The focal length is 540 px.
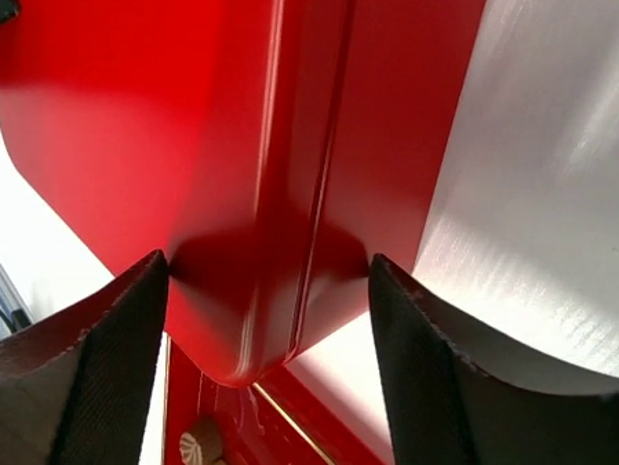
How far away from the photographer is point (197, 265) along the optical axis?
0.430 feet

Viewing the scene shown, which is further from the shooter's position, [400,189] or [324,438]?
[324,438]

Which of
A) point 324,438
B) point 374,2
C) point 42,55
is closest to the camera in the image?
point 374,2

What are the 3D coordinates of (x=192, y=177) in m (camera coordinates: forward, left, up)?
(0.123, 0.027, 0.013)

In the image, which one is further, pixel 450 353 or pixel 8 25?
pixel 8 25

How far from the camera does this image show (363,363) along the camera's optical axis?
8.16 inches

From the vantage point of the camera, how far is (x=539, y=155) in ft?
0.44

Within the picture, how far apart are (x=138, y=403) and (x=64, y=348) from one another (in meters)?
0.04

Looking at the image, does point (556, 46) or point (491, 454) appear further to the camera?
point (556, 46)

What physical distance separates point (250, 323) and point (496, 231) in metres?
0.07

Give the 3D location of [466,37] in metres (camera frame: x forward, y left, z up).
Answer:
(0.132, -0.039, 0.048)

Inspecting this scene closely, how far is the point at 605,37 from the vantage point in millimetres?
116

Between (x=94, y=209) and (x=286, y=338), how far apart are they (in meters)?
0.08

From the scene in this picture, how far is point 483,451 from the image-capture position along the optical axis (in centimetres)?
6.7

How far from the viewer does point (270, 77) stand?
0.314 ft

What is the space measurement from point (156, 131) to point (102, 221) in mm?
52

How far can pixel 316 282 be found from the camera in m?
0.13

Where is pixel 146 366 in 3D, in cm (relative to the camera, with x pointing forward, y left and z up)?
(11.5, 3.5, -2.9)

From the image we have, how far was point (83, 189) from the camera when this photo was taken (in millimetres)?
172

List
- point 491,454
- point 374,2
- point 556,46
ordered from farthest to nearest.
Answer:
point 556,46
point 374,2
point 491,454

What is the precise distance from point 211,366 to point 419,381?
0.06m

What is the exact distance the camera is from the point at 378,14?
0.10 metres
